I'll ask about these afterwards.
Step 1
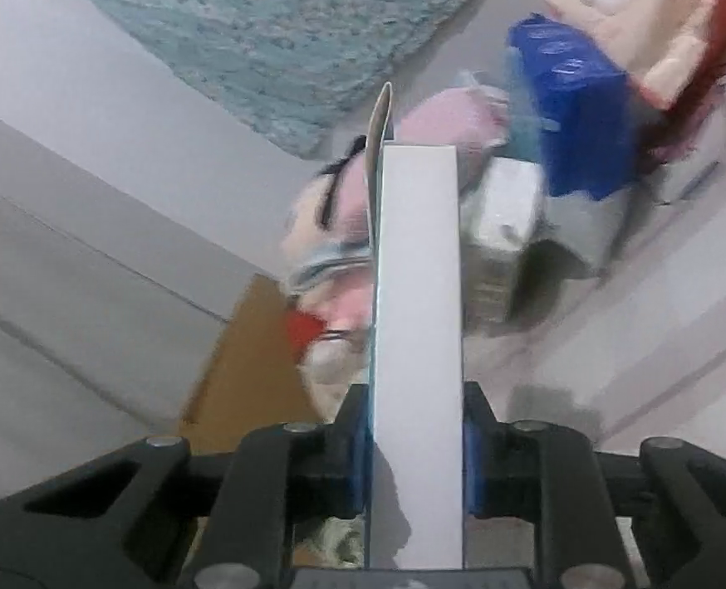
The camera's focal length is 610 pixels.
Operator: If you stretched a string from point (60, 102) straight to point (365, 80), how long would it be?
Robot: 1.01 m
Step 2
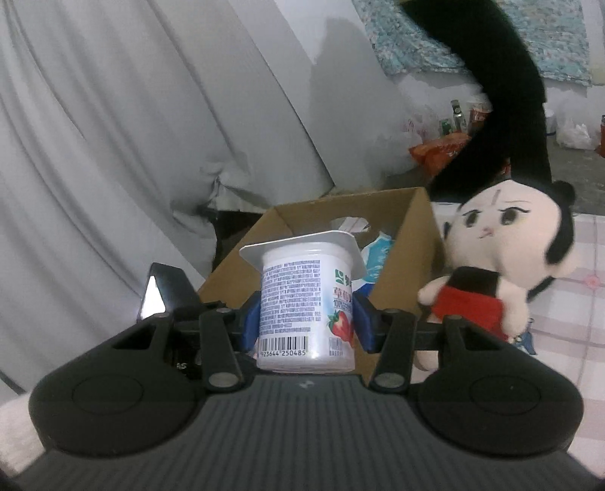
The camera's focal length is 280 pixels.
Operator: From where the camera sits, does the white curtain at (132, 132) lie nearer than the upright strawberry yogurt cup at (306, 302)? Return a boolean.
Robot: False
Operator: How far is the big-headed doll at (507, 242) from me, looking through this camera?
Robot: 0.21 m
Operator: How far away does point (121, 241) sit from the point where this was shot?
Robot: 0.99 m
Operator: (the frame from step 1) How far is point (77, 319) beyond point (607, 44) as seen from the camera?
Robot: 1.50 m
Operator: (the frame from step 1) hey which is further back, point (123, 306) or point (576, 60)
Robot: Point (123, 306)
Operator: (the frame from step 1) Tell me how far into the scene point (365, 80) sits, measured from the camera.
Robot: 1.97 m
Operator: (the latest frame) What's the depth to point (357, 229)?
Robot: 0.44 m
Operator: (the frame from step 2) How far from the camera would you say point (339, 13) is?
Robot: 1.29 m
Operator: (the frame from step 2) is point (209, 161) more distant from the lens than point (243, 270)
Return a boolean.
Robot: True
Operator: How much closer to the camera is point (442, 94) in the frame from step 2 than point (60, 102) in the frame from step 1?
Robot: 0.26 m
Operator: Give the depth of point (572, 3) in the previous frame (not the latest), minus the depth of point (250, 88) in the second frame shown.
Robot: -1.03 m
